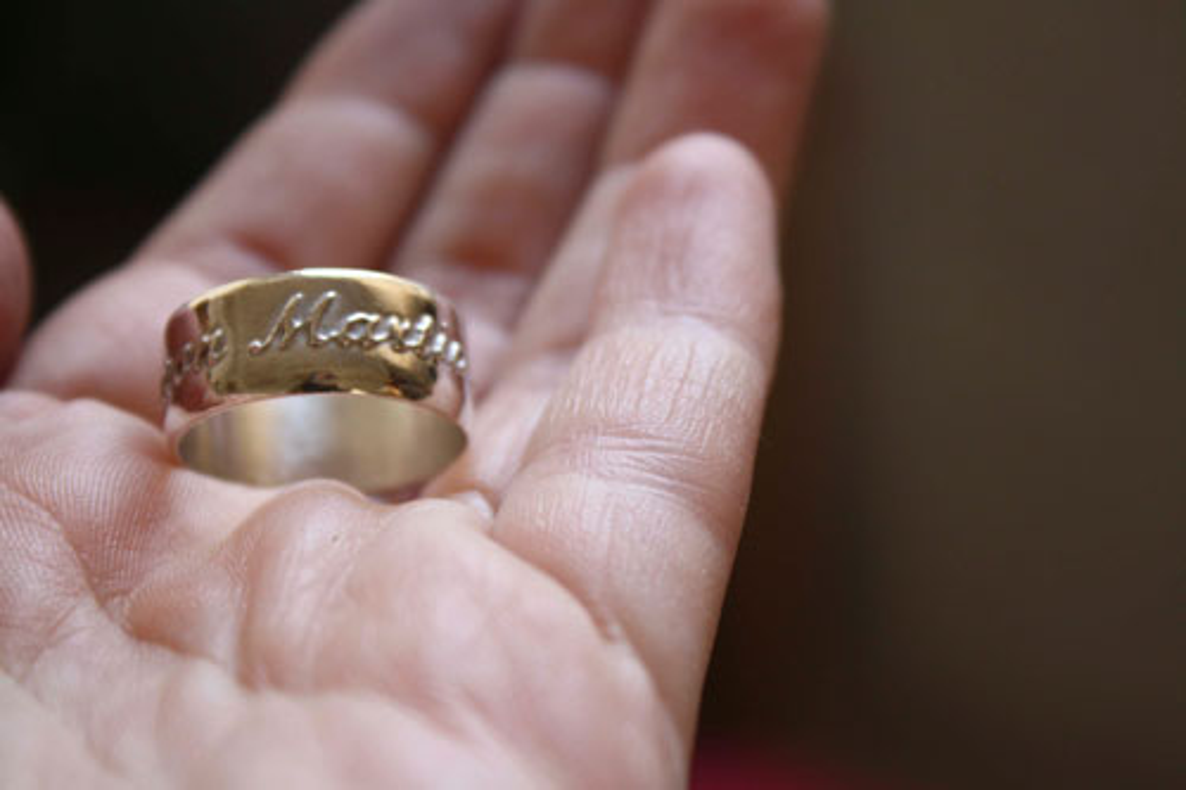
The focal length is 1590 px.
**Length of the ring? Round it. Reply in plain English.**
Around 2 cm long.

**Report the depth value at the ring. Round it. Reply in plain English.**
11 cm or so.

